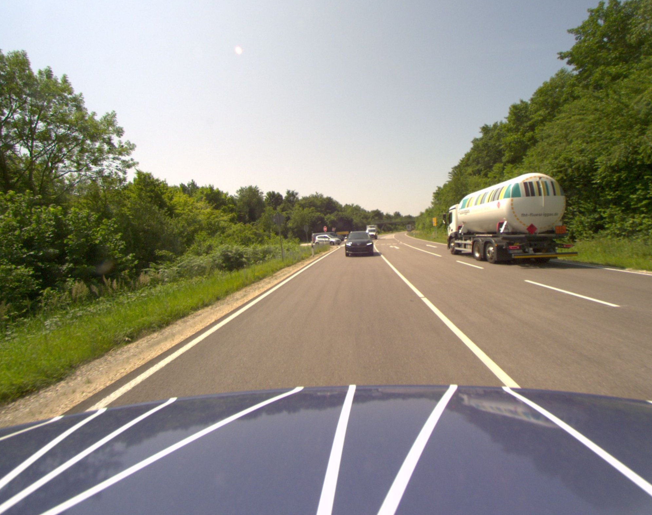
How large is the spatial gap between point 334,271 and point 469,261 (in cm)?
701

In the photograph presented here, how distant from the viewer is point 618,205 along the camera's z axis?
14771 mm

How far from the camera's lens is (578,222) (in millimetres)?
8857

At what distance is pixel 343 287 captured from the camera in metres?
9.43

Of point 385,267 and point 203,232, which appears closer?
point 385,267

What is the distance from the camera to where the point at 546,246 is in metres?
9.46

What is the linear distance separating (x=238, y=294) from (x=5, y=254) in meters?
5.77

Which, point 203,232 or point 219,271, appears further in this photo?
point 203,232

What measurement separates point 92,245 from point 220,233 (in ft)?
42.3

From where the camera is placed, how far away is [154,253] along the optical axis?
17.0 metres

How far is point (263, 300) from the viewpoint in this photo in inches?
319

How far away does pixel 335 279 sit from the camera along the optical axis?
1093 centimetres

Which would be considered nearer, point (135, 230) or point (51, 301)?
point (51, 301)

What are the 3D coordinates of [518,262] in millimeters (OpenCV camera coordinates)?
(6952, 159, 10175)

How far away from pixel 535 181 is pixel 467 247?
20.5ft

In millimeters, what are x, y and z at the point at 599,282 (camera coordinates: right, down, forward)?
(8095, 742, 8162)

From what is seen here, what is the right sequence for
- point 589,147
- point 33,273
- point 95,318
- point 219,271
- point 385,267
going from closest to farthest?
point 95,318
point 33,273
point 385,267
point 219,271
point 589,147

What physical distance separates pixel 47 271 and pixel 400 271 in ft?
37.0

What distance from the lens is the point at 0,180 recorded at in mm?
15705

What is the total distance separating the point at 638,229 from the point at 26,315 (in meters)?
24.2

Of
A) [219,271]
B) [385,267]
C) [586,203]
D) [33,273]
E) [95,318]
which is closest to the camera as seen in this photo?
[95,318]

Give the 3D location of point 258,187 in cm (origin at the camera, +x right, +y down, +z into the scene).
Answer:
(-1649, -1790, 7629)

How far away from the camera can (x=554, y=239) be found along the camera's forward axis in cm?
945
